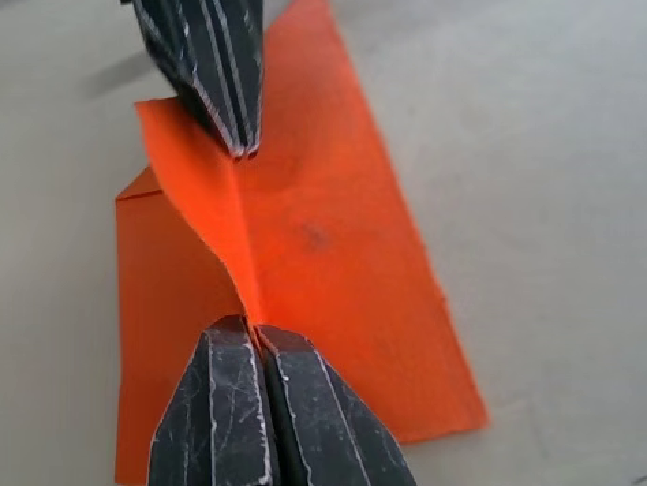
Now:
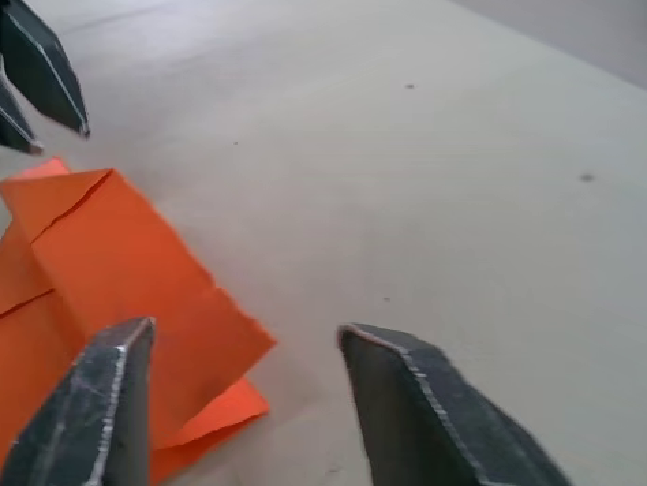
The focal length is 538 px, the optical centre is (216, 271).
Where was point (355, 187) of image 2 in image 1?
out of view
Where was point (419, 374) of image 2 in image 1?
on the gripper
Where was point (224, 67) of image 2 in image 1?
out of view
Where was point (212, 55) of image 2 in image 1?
out of view
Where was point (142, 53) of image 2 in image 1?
out of view
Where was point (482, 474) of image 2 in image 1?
on the gripper
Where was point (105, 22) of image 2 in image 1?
out of view
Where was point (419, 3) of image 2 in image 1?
out of view
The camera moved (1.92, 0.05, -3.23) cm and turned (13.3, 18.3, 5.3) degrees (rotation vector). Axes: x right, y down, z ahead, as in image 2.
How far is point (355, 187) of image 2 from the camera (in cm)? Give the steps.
In image 1: out of view, so can't triangulate
Estimated depth ≈ 20.5 cm
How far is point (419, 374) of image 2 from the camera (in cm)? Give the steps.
In image 1: it moves with the camera, so can't triangulate
Estimated depth ≈ 7.4 cm
